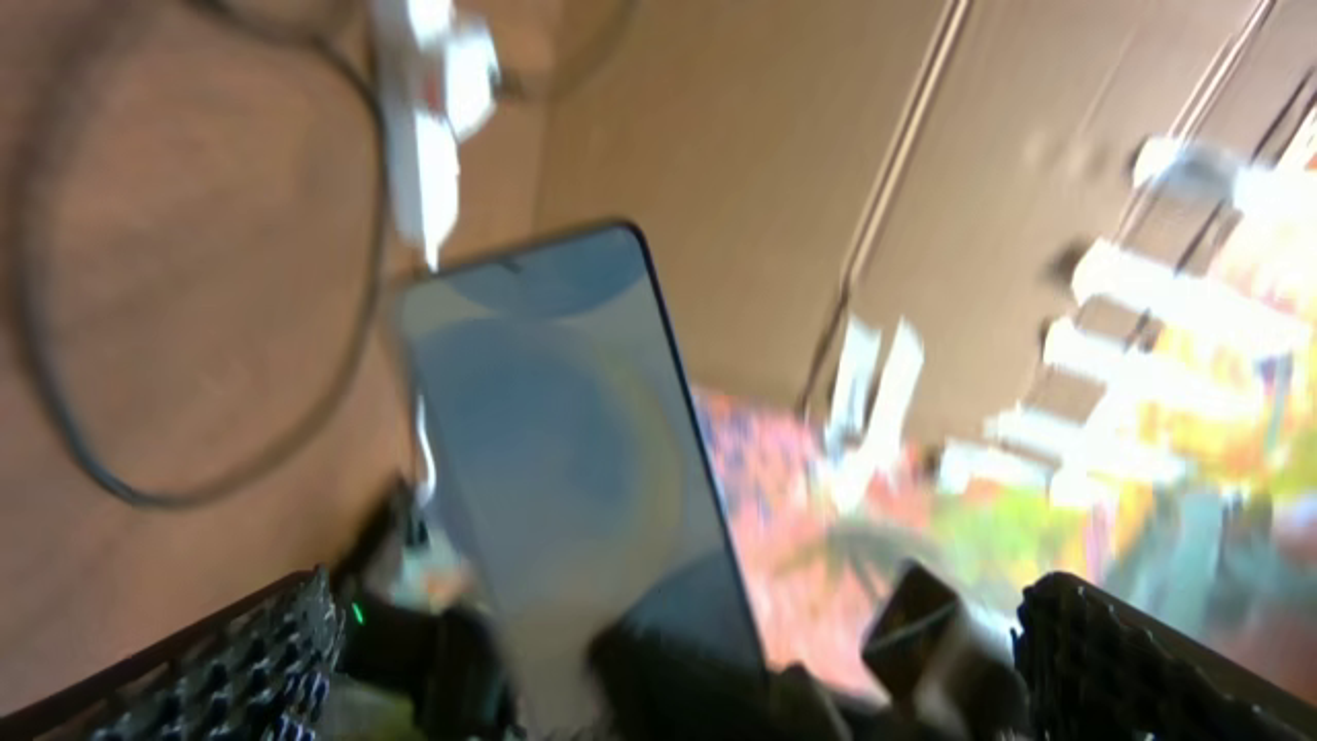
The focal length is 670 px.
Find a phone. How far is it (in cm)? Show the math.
Position in the image: (579, 505)
Opposite edges: (507, 254), (612, 623)
Size in pixels = sqrt((612 - 507)**2 + (623 - 254)**2) = 384 px
True size ~ 11.0 cm
Distance = focal length * true size / size in pixels = 670 * 11.0 / 384 = 19.2 cm
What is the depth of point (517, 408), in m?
0.189
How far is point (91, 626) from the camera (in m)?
0.275
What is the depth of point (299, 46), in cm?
31.4
